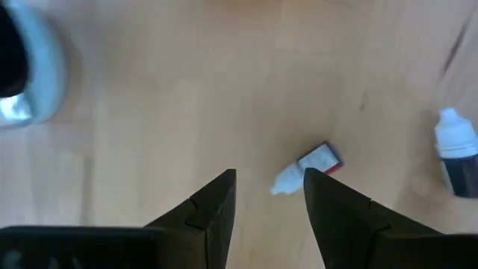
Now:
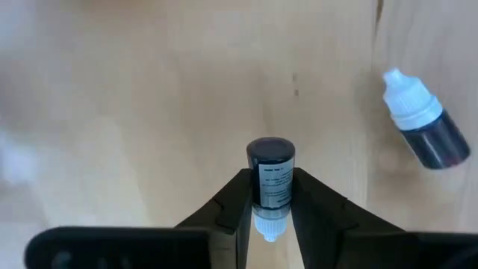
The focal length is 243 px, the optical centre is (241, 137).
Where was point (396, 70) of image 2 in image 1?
[451, 109]
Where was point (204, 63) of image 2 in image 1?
[296, 64]
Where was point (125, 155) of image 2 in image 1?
[198, 119]
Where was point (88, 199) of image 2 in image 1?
[145, 149]
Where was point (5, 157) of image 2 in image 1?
[91, 92]
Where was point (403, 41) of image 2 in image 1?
[460, 91]
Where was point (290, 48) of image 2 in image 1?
[369, 71]
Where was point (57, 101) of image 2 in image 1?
[160, 59]
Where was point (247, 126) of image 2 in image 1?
[312, 123]
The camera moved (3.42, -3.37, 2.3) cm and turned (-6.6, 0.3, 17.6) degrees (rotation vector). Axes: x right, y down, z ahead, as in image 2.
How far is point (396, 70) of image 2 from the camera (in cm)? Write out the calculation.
Match in image 1: (451, 109)
Lens distortion: small
Corrected for the turn = (451, 109) rotated by (6.6, -0.3, -17.6) degrees = (433, 16)
Shift in y = 16 - 70 = -54 px
Pixels from centre = 16 - 137 = -121 px
Depth = (focal length * move down - pixels from centre * move ahead) / shift = (243 * (-3.37) - (-121) * 2.3) / (-54) = (-818.91 - (-278.3)) / (-54) = -540.61 / (-54) = 10.0 cm
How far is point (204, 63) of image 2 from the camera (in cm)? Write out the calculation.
Match in image 1: (296, 64)
Lens distortion: small
Corrected for the turn = (296, 64) rotated by (6.6, -0.3, -17.6) degrees = (267, 19)
Shift in x = 267 - 204 = 63 px
Pixels from centre = 267 - 241 = 26 px
Depth = (focal length * move right - pixels from centre * move ahead) / shift = (243 * 3.42 - 26 * 2.3) / 63 = (831.06 - 59.8) / 63 = 771.26 / 63 = 12.2 cm
